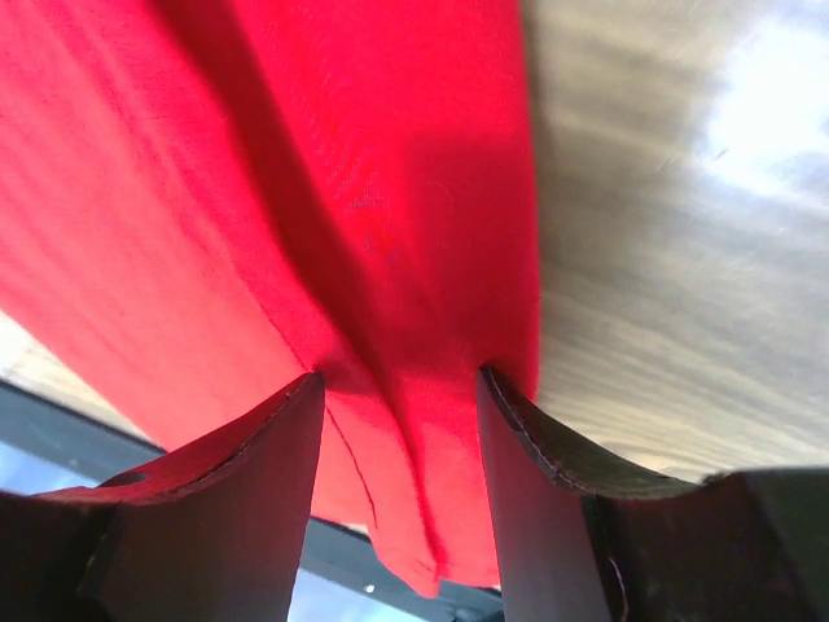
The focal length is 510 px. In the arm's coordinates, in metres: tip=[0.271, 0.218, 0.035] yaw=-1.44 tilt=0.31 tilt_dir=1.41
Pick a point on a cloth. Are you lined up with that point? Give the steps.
Cloth: pixel (324, 195)
Where the gripper would land: (399, 379)
Offset right in the image: about -0.015 m
Offset up in the image: about 0.059 m
Image right, in the arm's axes = (cos(yaw), sin(yaw)) = (cos(-1.44), sin(-1.44)) = (0.130, -0.991)
Image up, in the arm's axes = (-sin(yaw), cos(yaw)) = (0.991, 0.130)
Move = offset right * image right + offset up * image up = -0.015 * (0.130, -0.991) + 0.059 * (0.991, 0.130) = (0.057, 0.023) m
New position = tip + move = (0.271, 0.218) + (0.057, 0.023) = (0.328, 0.241) m
Length of the move = sqrt(0.057^2 + 0.023^2) = 0.061 m
Lined up (within 0.02 m)? 0.061 >= 0.02, so no
